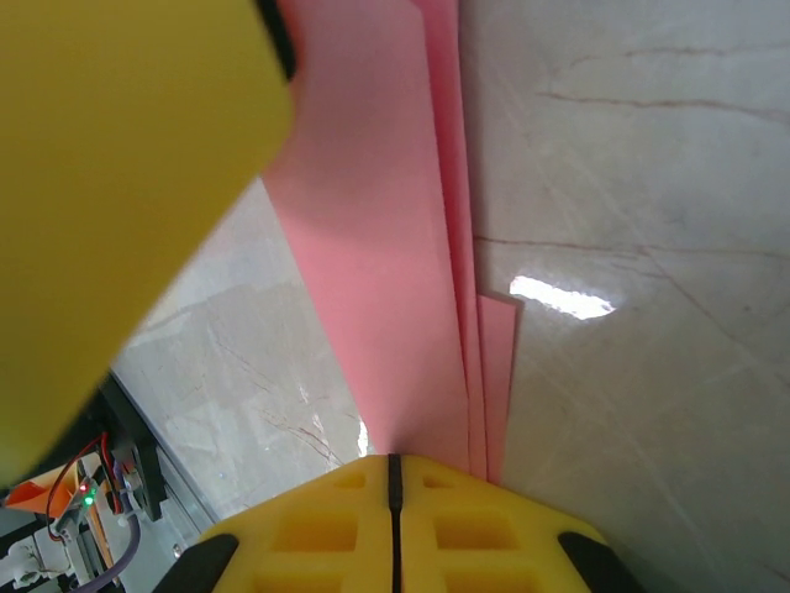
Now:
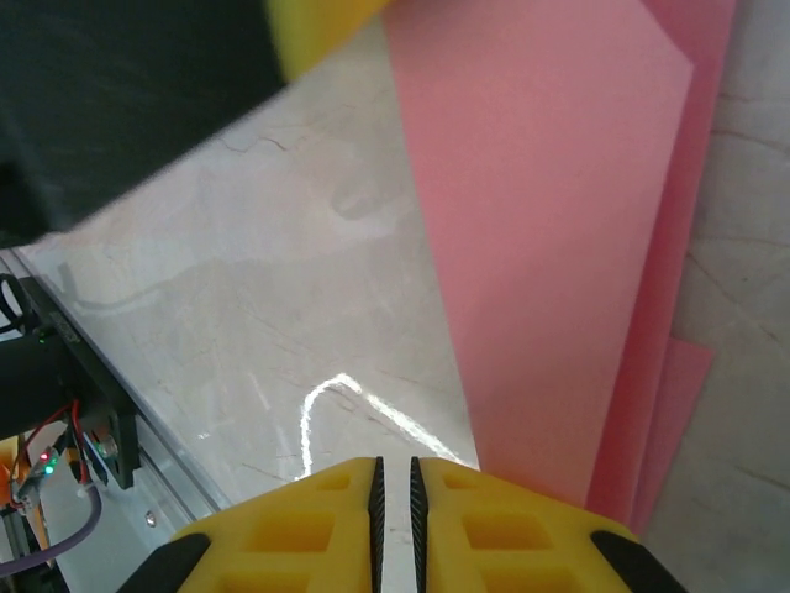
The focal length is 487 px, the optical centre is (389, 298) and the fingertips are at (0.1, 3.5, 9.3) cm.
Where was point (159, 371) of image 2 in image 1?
[166, 405]
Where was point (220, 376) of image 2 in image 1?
[212, 411]
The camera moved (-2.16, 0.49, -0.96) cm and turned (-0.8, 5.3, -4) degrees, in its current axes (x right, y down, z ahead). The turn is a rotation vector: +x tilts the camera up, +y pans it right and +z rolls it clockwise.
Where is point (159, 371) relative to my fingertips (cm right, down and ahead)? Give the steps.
Match in image 1: (166, 405)
Lens distortion: small
Corrected for the turn = (166, 405) rotated by (0.8, -5.3, 4) degrees = (103, 385)
Disparity in x = 103 - 159 = -56 px
Pixels from centre = 103 - 389 = -286 px
Depth = (focal length * move right - pixels from centre * move ahead) / disparity = (487 * (-2.16) - (-286) * (-0.96)) / (-56) = (-1051.92 - 274.56) / (-56) = -1326.48 / (-56) = 23.7 cm
Right of the camera = (x - centre x) * depth / focal length = (159 - 389) * 23.7 / 487 = -11.2 cm
Down from the camera = (y - centre y) * depth / focal length = (371 - 298) * 23.7 / 487 = 3.6 cm
From the fingertips = (right, down, depth) - fingertips = (-11.2, 3.6, 23.7) - (0.1, 3.5, 9.3) = (-11.3, 0.1, 14.4) cm
Would closing now pinch that exact spot? no
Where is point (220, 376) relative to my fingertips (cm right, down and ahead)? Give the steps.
Match in image 1: (212, 411)
Lens distortion: small
Corrected for the turn = (212, 411) rotated by (0.8, -5.3, 4) degrees = (152, 394)
Disparity in x = 152 - 220 = -68 px
Pixels from centre = 152 - 389 = -237 px
Depth = (focal length * move right - pixels from centre * move ahead) / disparity = (487 * (-2.16) - (-237) * (-0.96)) / (-68) = (-1051.92 - 227.52) / (-68) = -1279.44 / (-68) = 18.8 cm
Right of the camera = (x - centre x) * depth / focal length = (220 - 389) * 18.8 / 487 = -6.5 cm
Down from the camera = (y - centre y) * depth / focal length = (376 - 298) * 18.8 / 487 = 3.0 cm
From the fingertips = (right, down, depth) - fingertips = (-6.5, 3.0, 18.8) - (0.1, 3.5, 9.3) = (-6.6, -0.5, 9.5) cm
Would closing now pinch that exact spot? no
